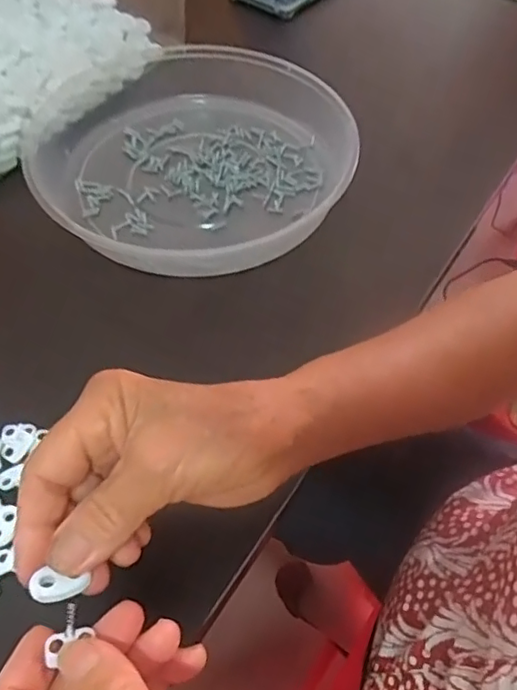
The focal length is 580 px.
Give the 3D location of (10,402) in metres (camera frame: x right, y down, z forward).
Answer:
(-0.162, 0.041, 0.403)

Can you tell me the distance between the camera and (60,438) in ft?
0.787

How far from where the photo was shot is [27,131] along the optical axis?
0.499 meters

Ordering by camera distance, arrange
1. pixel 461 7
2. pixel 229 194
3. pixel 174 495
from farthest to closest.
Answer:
pixel 461 7
pixel 229 194
pixel 174 495

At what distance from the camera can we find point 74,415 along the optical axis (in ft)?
0.801

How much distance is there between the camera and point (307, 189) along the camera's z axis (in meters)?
0.470

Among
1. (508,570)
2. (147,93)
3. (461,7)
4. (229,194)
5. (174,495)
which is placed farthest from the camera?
(461,7)

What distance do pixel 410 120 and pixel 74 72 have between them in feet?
1.317

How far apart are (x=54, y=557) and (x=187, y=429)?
7.2 centimetres

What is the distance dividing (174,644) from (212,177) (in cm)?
35.6

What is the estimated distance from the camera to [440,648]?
0.306m

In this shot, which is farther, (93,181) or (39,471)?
(93,181)

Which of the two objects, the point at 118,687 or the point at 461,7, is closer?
the point at 118,687

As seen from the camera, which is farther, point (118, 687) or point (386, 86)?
point (386, 86)

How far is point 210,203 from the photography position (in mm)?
463

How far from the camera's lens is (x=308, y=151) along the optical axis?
1.633 feet

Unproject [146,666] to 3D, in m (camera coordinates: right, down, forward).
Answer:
(-0.044, 0.128, 0.223)

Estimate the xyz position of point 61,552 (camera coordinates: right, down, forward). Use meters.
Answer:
(-0.077, 0.083, 0.230)

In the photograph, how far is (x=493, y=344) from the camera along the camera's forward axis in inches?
11.59

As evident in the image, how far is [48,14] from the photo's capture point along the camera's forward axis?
61.3 cm

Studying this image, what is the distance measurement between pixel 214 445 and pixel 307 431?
44mm

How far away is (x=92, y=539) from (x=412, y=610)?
217mm

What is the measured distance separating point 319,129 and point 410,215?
1.155 feet
